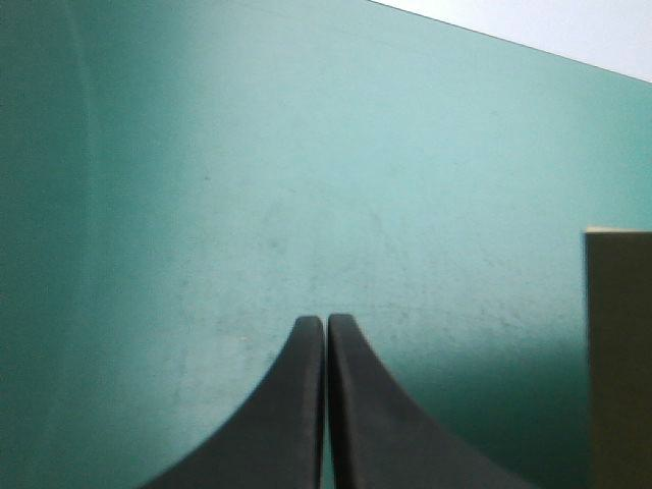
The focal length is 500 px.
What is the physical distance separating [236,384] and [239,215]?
0.396 ft

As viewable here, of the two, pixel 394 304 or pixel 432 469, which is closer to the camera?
pixel 432 469

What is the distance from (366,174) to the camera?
1.417 feet

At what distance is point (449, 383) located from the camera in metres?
0.380

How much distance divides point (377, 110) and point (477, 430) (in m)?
0.279

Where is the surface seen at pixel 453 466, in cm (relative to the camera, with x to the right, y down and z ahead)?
(1.6, 3.0, 6.2)

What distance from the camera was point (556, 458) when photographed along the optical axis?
38.4cm

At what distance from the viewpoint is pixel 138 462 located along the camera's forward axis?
0.292 meters

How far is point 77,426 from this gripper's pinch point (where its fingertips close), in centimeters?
23.5

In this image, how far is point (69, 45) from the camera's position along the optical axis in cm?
38.7

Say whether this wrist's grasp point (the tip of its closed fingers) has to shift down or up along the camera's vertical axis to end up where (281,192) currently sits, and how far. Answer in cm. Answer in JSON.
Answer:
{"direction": "up", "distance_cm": 5.3}

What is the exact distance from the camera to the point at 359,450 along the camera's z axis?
0.066m

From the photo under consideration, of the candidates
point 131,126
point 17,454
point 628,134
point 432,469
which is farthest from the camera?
point 628,134

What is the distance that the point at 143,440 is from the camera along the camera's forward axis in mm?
297

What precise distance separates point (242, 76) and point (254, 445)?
39.7cm

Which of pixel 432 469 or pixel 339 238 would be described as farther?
pixel 339 238

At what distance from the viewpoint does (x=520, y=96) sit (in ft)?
1.780

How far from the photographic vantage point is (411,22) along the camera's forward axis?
531mm

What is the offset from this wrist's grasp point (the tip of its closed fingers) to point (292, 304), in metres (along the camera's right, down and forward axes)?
(-0.022, 0.030, 0.242)

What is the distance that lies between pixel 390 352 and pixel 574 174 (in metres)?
0.293

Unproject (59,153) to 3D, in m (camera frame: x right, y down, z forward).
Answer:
(-0.180, -0.045, 0.350)

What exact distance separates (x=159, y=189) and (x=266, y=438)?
1.042ft

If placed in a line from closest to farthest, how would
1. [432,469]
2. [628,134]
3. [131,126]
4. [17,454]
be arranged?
[432,469] → [17,454] → [131,126] → [628,134]

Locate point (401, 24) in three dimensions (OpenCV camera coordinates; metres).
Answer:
(0.083, -0.202, 0.525)

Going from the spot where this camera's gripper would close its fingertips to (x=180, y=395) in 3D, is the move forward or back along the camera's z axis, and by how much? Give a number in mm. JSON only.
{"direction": "forward", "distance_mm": 193}

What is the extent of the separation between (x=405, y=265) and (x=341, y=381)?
328mm
